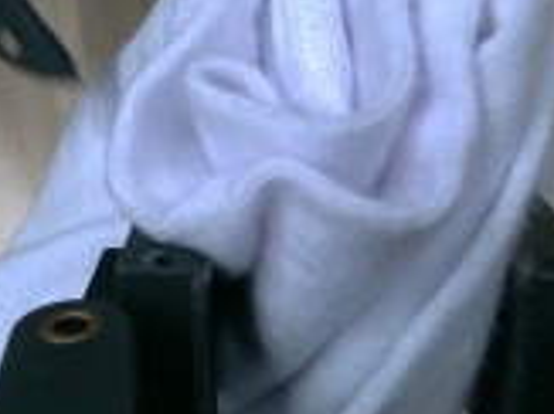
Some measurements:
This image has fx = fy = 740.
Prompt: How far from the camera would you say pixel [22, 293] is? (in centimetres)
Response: Roughly 10.0cm.

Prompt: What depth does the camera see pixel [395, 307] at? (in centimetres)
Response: About 7.6cm from the camera.

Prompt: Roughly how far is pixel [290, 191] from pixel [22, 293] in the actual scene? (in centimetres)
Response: Approximately 4.7cm.

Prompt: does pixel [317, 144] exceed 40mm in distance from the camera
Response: yes

